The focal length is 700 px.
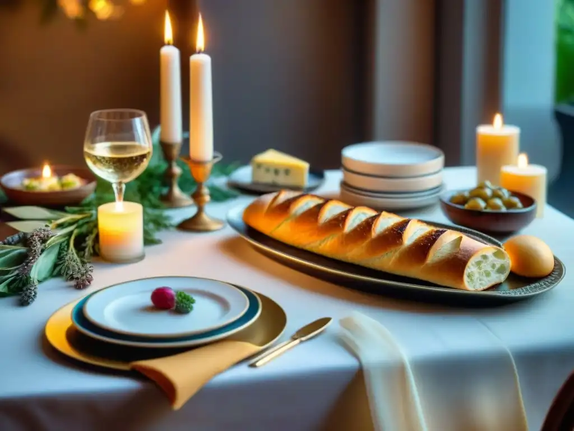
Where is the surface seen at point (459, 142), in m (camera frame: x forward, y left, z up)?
(2.69, -0.66, 0.28)

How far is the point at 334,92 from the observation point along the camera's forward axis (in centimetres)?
316

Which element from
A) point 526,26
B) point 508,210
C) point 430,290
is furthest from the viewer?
point 526,26

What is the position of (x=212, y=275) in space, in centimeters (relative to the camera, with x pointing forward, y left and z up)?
(122, 13, -10)

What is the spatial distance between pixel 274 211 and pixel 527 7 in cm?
162

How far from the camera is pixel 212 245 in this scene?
138 centimetres

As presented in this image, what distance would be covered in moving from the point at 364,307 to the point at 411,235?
6.3 inches

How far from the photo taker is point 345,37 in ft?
10.1

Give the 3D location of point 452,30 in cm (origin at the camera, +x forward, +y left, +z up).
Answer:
(266, -63, 70)

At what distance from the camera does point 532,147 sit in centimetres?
263

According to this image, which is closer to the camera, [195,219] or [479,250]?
[479,250]

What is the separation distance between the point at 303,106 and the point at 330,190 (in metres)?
1.42

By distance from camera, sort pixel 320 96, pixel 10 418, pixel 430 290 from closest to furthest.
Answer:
1. pixel 10 418
2. pixel 430 290
3. pixel 320 96

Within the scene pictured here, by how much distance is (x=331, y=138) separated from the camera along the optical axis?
3.24 metres

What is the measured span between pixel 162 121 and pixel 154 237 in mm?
382

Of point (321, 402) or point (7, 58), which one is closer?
point (321, 402)

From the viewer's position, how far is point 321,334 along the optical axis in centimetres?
96

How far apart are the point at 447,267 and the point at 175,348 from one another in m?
0.43

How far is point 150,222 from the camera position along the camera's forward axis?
1470mm

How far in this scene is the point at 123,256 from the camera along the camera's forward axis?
128 centimetres

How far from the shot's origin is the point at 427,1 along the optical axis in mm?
2803

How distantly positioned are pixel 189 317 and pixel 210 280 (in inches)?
4.4

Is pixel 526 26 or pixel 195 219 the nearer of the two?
pixel 195 219
